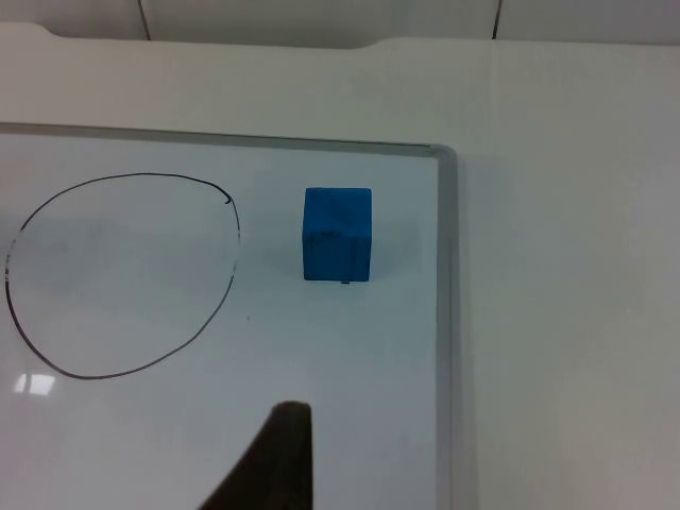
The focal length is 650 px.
Question: Let me know the depth of the whiteboard. In millimetres, please. Tell me briefly.
Answer: Roughly 506mm from the viewpoint.

Question: Let me know the depth of the blue cube. In millimetres, please. Tell me briefly.
Answer: Roughly 458mm from the viewpoint.

Question: The blue cube: how wide? In millimetres, please. Tell me briefly.
Answer: That'd be about 48mm.

Question: What would the blue cube measure tip to tip? In millimetres, please. Tell me briefly.
Answer: Around 69mm, longest side.

